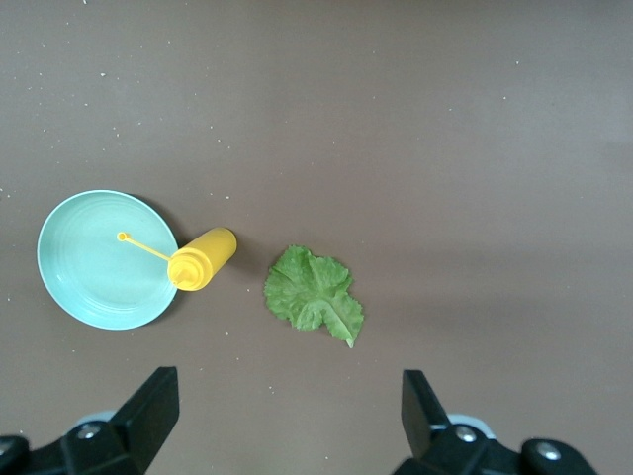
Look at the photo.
left/right distance from the fingertips to the yellow squeeze bottle
Answer: Measured left/right from the fingertips, the yellow squeeze bottle sits 11.7 cm left.
Need depth of the yellow squeeze bottle from the camera.
Answer: The camera sees the yellow squeeze bottle at a depth of 39.3 cm.
How much farther forward along the gripper's pointing direction is the green lettuce leaf than the fingertips?
Answer: To be level with the green lettuce leaf, the gripper must still advance 37.8 cm.
In the end effector's frame, where vertically is the yellow squeeze bottle compared with the gripper's line of pointing?
Answer: According to the wrist camera, the yellow squeeze bottle sits relative to the claw's center line at 0.5 cm up.
